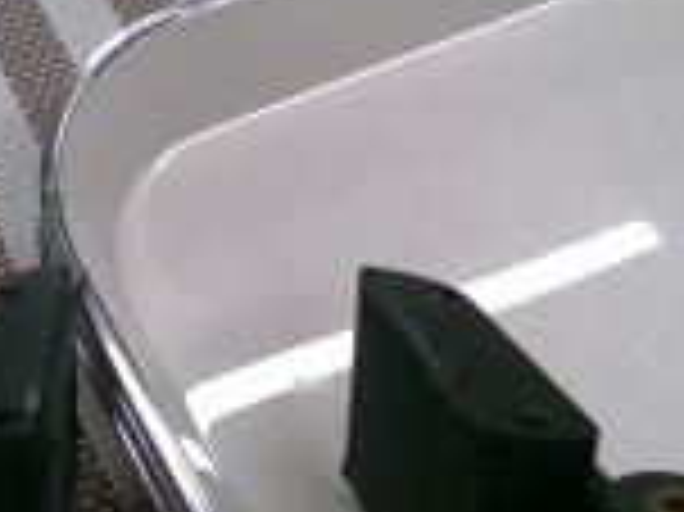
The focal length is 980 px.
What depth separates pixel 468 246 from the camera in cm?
14.1

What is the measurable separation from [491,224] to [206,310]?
1.76 inches

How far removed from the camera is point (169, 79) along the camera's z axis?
0.124 m

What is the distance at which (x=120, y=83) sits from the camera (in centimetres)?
11.6

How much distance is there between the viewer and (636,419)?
0.129 m

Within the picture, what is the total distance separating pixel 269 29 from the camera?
0.434 feet

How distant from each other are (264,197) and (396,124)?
26 mm

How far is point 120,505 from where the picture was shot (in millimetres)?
111

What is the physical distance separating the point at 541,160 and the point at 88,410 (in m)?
0.078

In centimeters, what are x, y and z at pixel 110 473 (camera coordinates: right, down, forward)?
(-2.7, 2.6, 11.2)

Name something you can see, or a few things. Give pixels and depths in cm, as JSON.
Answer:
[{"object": "tray", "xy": [640, 314], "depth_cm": 14.2}]

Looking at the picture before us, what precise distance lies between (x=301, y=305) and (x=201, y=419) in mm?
22

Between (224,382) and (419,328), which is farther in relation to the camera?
(224,382)

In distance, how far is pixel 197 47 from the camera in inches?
4.87

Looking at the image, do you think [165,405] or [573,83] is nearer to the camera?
[165,405]

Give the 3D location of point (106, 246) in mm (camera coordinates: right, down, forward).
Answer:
(-29, -1, 119)

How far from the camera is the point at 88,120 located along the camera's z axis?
11.1cm

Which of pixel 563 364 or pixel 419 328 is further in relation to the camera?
pixel 563 364
